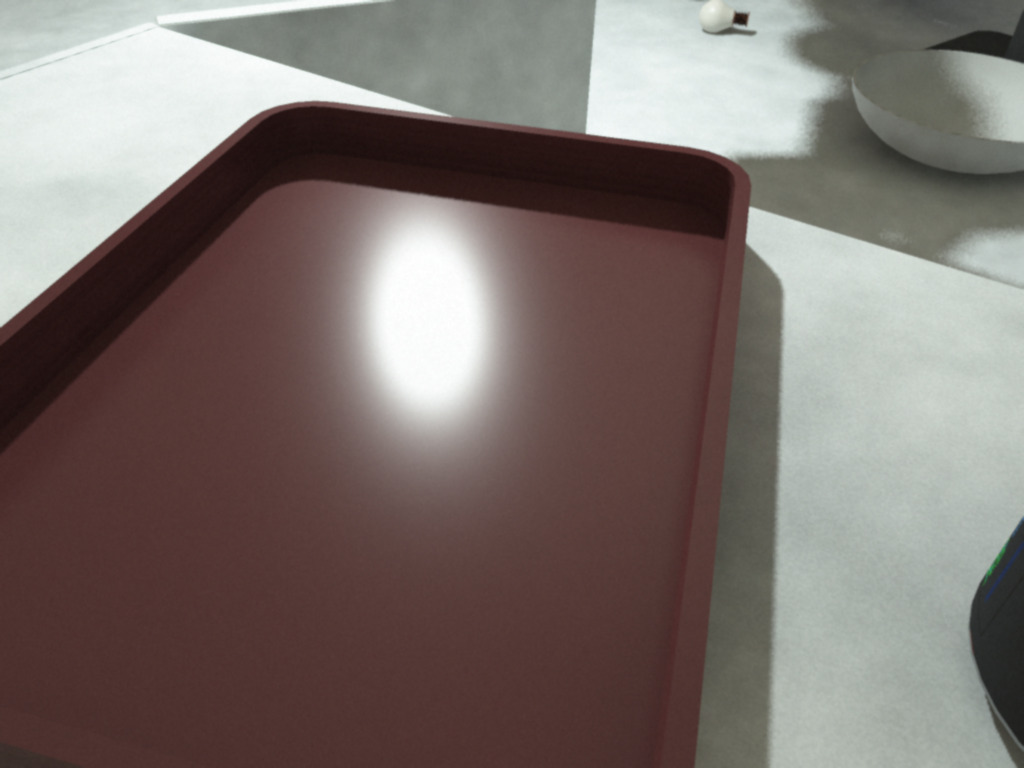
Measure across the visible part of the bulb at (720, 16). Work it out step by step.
Physical size ≈ 5.4 cm
Opposite edges: (699, 16), (748, 16)
Apparent size = 748 − 699 = 49 px
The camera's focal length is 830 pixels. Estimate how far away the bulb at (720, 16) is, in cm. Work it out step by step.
Depth = focal length × physical size ÷ apparent size = 830 × 5.4 ÷ 49 = 91.5 cm
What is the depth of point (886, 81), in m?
0.765
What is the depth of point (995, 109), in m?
0.755
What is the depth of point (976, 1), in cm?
104.6
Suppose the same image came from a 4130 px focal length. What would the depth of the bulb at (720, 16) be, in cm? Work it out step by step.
Depth = focal length × physical size ÷ apparent size = 4130 × 5.4 ÷ 49 = 455.1 cm
